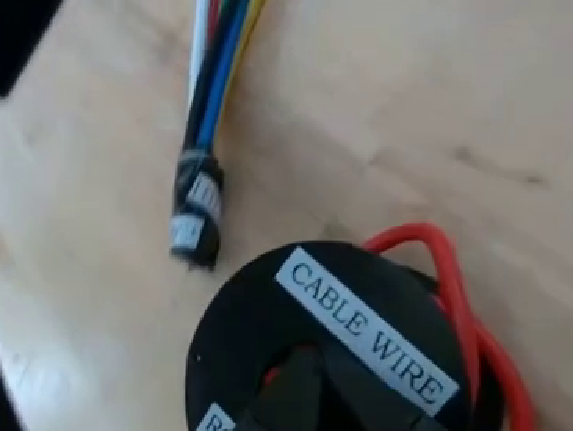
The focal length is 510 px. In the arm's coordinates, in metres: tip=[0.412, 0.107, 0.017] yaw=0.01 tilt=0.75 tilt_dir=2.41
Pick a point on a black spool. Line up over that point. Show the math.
Black spool: pixel (246, 326)
Going straight down, the gripper lands at: (369, 361)
Gap right in the image ~ -0.009 m
Gap up in the image ~ 0.008 m
Image right, in the arm's axes = (cos(yaw), sin(yaw)) = (cos(0.01), sin(0.01)) = (1.000, 0.010)
Image up, in the arm's axes = (-sin(yaw), cos(yaw)) = (-0.010, 1.000)
Move = gap right * image right + gap up * image up = -0.009 * (1.000, 0.010) + 0.008 * (-0.010, 1.000) = (-0.009, 0.008) m
New position = tip + move = (0.412, 0.107) + (-0.009, 0.008) = (0.403, 0.115) m
Distance to move = sqrt((-0.009)**2 + 0.008**2) = 0.012 m
Lined up before the move (within 0.02 m)? 0.012 < 0.02, so yes
